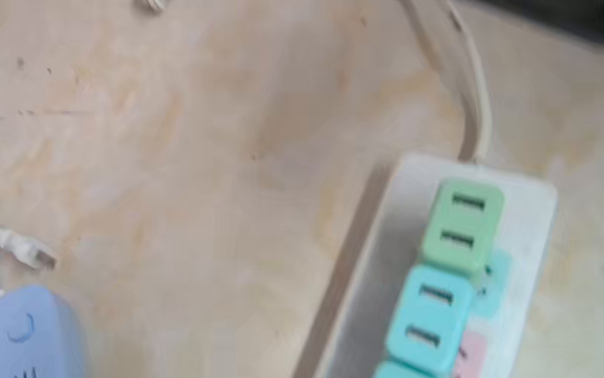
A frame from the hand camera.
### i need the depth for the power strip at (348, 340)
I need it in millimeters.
Roughly 263 millimeters.

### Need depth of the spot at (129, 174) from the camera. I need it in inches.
15 inches.

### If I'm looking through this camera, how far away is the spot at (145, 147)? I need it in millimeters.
Roughly 381 millimeters.

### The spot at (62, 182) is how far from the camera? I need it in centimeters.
Around 38 centimeters.

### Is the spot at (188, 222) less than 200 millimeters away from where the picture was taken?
No

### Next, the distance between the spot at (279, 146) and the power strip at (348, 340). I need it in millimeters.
About 147 millimeters apart.

